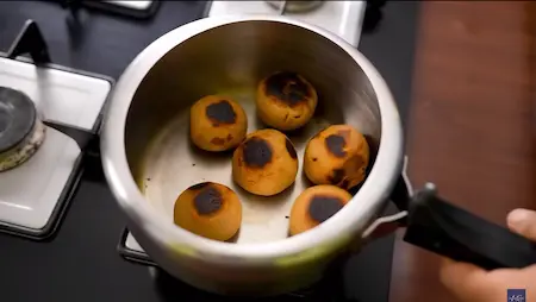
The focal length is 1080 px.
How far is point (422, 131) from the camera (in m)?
0.864
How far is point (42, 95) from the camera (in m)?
0.831
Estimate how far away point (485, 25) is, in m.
0.924
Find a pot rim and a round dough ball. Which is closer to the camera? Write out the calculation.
Pot rim: pixel (249, 251), depth ≈ 65.3 cm
Round dough ball: pixel (209, 211), depth ≈ 72.2 cm
Compare the depths: 65.3 < 72.2
Answer: pot rim
